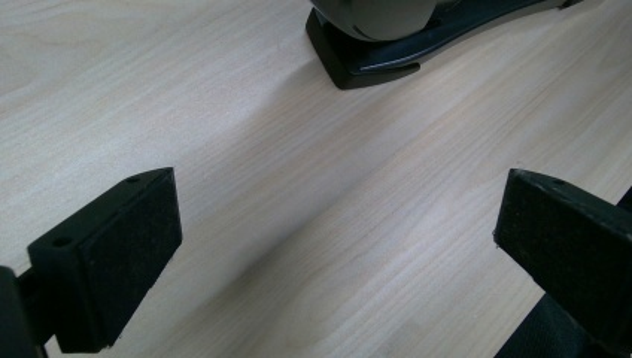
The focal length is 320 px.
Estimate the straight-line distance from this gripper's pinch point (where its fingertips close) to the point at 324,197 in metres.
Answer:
0.045

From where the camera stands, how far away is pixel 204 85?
0.518 feet

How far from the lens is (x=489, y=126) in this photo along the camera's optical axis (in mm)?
188

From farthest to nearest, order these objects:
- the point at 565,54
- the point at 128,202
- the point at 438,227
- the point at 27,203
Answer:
1. the point at 565,54
2. the point at 438,227
3. the point at 27,203
4. the point at 128,202

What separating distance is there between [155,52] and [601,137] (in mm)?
266

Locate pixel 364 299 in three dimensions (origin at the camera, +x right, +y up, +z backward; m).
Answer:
(0.022, -0.055, -0.148)

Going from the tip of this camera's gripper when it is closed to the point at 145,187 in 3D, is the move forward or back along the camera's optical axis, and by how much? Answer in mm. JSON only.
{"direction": "back", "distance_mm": 39}

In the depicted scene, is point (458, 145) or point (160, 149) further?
point (458, 145)

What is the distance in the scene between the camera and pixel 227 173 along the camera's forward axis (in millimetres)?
149

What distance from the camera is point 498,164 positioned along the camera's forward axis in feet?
0.597

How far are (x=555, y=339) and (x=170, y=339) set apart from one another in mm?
182

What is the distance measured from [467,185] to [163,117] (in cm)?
15.8

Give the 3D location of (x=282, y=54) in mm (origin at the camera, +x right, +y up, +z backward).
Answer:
(-18, 66, -171)

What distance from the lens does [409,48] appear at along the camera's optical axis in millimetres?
170

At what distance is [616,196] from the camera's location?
19.4 centimetres

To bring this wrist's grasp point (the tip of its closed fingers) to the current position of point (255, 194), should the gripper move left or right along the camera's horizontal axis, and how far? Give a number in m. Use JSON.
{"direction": "left", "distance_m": 0.038}

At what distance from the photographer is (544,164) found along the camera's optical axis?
189 mm

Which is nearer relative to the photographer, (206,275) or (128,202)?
(128,202)

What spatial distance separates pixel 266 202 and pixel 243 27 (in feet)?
0.310

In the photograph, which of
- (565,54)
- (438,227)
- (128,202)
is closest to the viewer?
(128,202)

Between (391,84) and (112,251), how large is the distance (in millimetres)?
159

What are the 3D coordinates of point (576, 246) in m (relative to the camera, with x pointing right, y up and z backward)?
(0.057, -0.015, -0.070)

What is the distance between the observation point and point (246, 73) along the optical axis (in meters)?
0.164

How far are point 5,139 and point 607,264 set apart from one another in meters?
0.203

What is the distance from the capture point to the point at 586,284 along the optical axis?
69 millimetres

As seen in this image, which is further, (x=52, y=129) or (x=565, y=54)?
(x=565, y=54)

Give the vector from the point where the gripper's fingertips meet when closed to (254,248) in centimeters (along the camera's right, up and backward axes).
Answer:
(-3.7, -2.9, -3.2)
